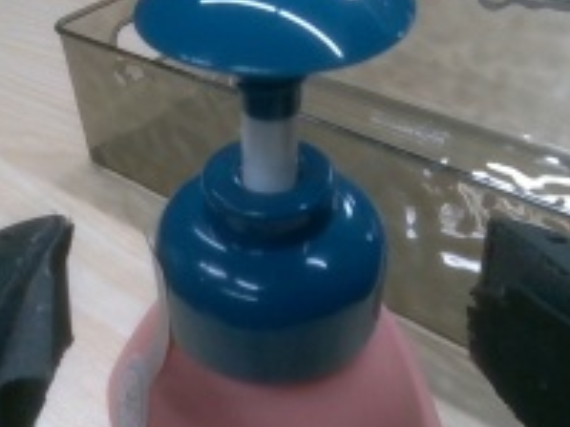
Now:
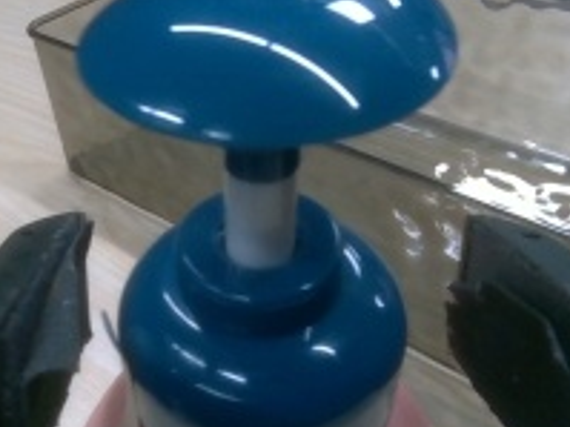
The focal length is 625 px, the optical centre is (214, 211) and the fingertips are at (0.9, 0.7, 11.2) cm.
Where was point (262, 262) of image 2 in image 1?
[270, 189]
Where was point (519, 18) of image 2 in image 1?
[515, 18]
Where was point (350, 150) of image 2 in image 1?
[355, 134]
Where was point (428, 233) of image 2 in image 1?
[426, 210]
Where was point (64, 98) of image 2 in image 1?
[89, 92]
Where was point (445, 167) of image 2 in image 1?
[447, 160]
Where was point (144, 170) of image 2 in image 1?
[162, 158]
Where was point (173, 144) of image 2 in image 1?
[190, 132]
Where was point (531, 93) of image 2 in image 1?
[528, 88]
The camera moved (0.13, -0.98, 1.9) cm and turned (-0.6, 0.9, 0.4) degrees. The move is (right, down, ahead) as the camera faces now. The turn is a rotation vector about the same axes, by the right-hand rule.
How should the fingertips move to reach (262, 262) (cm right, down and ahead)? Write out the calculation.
In image 1: (270, 189)
Lens distortion: small
Without the rotation = (270, 189) rotated by (0.6, -0.9, -0.4) degrees = (260, 182)
Disparity in y = 182 - 262 = -80 px
Pixels from centre = 182 - 211 = -29 px
Depth = (focal length * move down - pixels from centre * move ahead) / disparity = (625 * (-0.98) - (-29) * 1.9) / (-80) = (-612.5 - (-55.1)) / (-80) = -557.4 / (-80) = 7.0 cm
Right of the camera = (x - centre x) * depth / focal length = (262 - 214) * 7.0 / 625 = 0.5 cm
Down from the camera = (y - centre y) * depth / focal length = (262 - 211) * 7.0 / 625 = 0.6 cm
From the fingertips = (right, down, depth) - fingertips = (0.5, 0.6, 7.0) - (0.9, 0.7, 11.2) = (-0.4, -0.1, -4.2) cm
Would the fingertips close on that exact spot? maybe
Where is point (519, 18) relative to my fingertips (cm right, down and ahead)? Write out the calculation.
In image 1: (515, 18)
Lens distortion: small, but the parallax is too slight for a reliable depth
Estimated depth: about 28.3 cm
Right of the camera: about 14.0 cm
Down from the camera: about -8.8 cm
From the fingertips = (right, down, depth) - fingertips = (14.0, -8.8, 28.3) - (0.9, 0.7, 11.2) = (13.1, -9.5, 17.1) cm
Would the fingertips close on that exact spot? no
